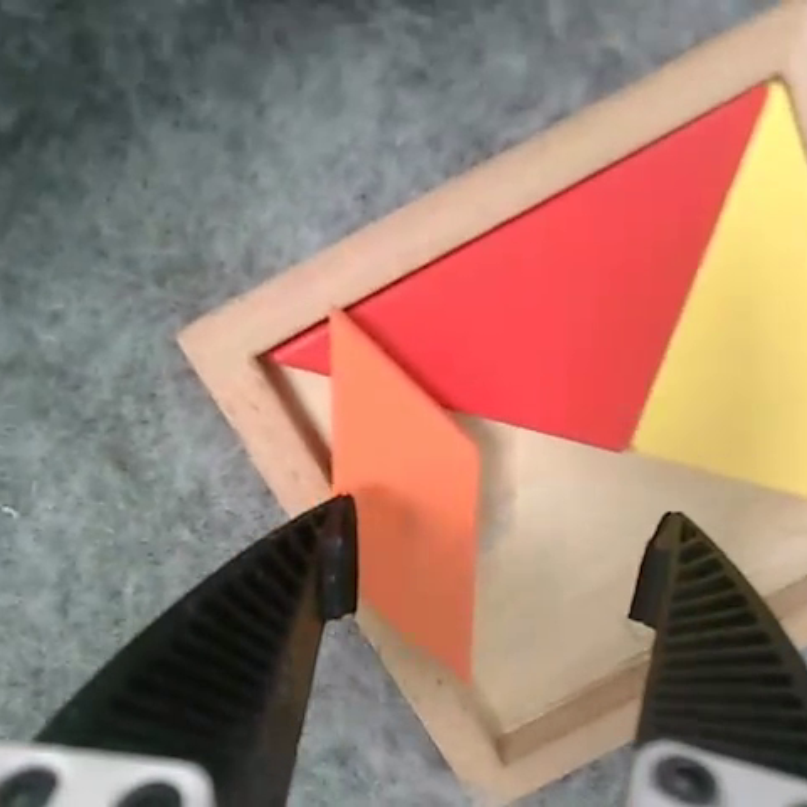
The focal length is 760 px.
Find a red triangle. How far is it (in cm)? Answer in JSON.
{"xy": [538, 327], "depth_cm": 14.2}
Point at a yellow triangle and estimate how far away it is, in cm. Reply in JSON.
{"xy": [765, 395], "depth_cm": 15.2}
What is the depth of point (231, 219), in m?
0.14
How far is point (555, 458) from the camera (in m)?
0.16
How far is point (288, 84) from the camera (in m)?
0.13
